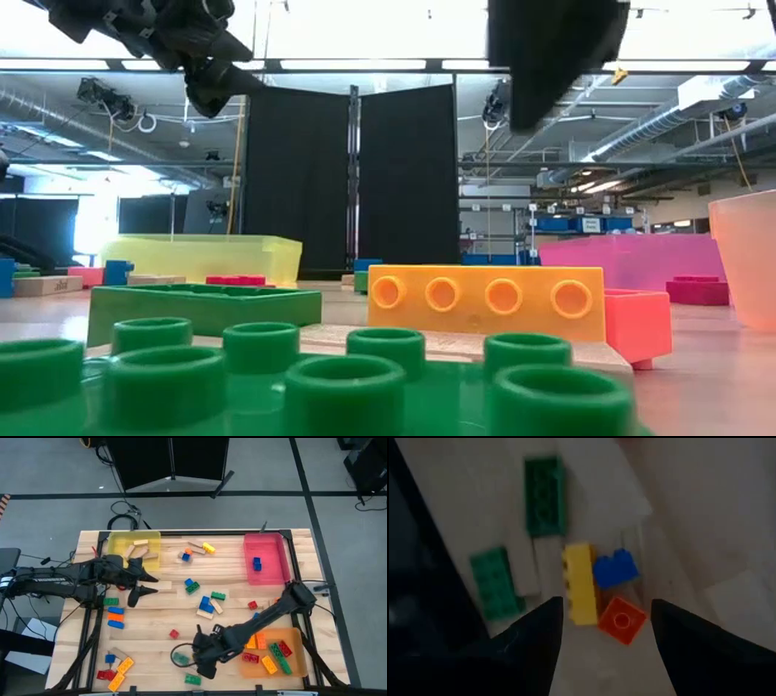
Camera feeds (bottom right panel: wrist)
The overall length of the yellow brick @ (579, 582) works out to 7 cm.
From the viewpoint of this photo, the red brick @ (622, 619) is 20 cm away.
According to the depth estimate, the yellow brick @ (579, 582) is 19 cm from the camera.
